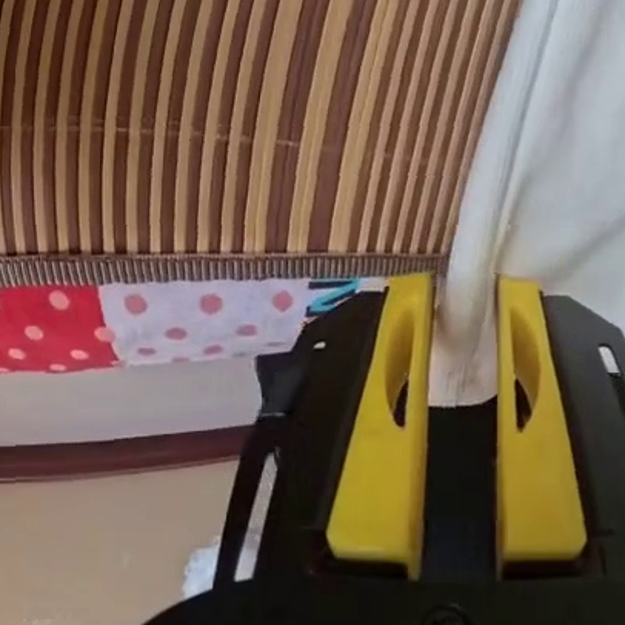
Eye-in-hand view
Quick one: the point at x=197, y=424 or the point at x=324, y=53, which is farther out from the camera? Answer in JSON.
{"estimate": "point at x=197, y=424"}
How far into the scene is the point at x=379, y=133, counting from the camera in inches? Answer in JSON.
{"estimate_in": 7.7}
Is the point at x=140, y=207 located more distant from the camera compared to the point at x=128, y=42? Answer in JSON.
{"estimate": true}
